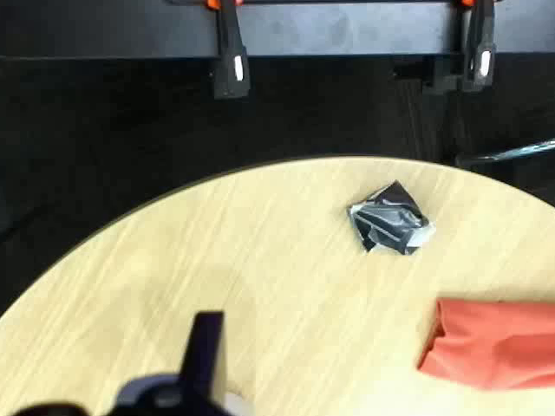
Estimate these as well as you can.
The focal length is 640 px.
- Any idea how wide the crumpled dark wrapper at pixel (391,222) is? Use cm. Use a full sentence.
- The crumpled dark wrapper at pixel (391,222) is approximately 6 cm in width.
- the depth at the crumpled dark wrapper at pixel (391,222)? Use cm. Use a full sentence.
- The depth of the crumpled dark wrapper at pixel (391,222) is 61 cm.
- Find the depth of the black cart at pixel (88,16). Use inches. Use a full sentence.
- From where the picture was taken, the black cart at pixel (88,16) is about 21 in away.
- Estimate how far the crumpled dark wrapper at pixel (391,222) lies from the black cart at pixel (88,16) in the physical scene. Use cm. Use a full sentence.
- The Euclidean distance from the black cart at pixel (88,16) to the crumpled dark wrapper at pixel (391,222) measures 33 cm.
